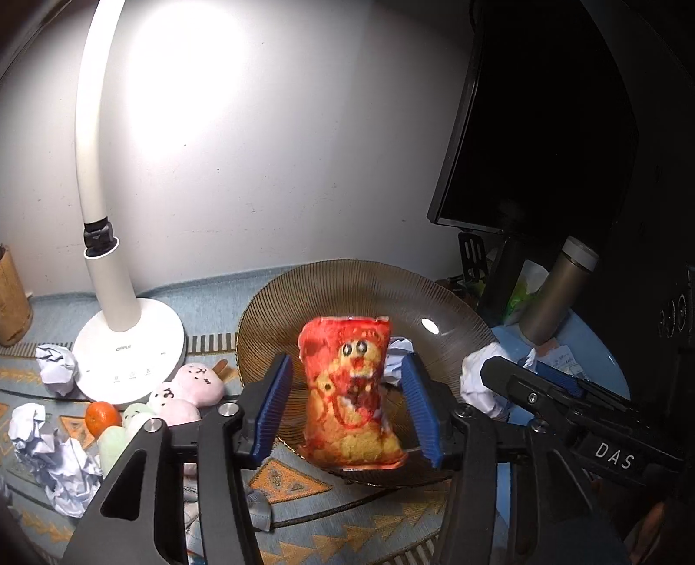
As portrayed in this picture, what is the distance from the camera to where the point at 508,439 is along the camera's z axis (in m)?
0.062

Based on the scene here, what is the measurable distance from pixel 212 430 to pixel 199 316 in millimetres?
279

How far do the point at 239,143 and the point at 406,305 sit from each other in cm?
28.9

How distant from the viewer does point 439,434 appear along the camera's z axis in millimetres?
66

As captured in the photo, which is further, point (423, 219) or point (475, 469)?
point (423, 219)

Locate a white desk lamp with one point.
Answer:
(126,339)

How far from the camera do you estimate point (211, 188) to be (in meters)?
0.264

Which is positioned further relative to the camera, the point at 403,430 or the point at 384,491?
the point at 403,430

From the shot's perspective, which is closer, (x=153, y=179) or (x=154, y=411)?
(x=154, y=411)

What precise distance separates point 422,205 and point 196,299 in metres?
0.355

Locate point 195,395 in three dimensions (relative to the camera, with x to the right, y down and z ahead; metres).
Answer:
(-0.130, 0.092, 0.194)

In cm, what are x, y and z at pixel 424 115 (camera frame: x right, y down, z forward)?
(10.7, -23.6, 29.3)

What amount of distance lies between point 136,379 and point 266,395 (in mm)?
214

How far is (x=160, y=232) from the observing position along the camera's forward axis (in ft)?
0.874

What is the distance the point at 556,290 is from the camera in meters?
0.343

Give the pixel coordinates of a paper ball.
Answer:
[398,361]

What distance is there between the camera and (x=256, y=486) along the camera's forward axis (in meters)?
0.168

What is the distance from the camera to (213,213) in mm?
283

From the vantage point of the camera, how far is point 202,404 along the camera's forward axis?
19.7 centimetres

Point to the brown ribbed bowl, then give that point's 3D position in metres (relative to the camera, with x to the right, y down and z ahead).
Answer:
(330,287), at (-0.017, -0.004, 0.331)
